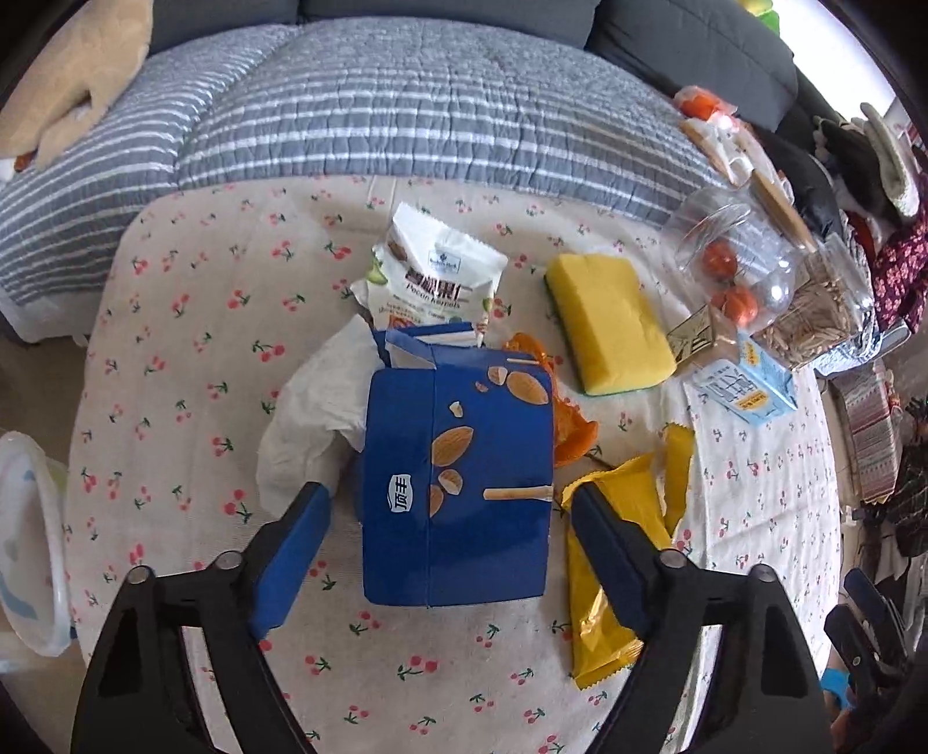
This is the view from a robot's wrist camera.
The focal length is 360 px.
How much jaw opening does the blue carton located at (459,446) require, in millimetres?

57 mm.

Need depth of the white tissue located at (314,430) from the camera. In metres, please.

0.13 m.

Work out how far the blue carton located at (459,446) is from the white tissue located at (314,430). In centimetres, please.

6 cm.

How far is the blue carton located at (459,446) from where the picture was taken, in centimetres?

10 cm.

